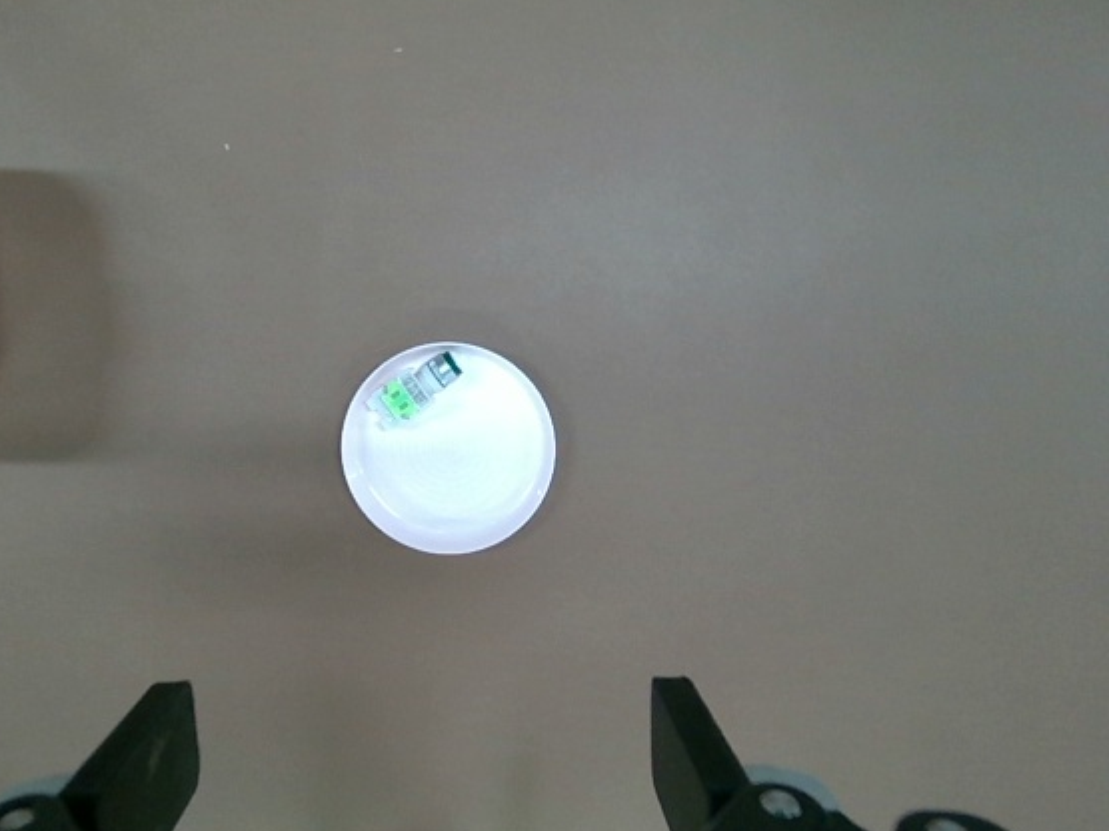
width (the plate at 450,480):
18 cm.
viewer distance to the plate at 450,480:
68 cm.
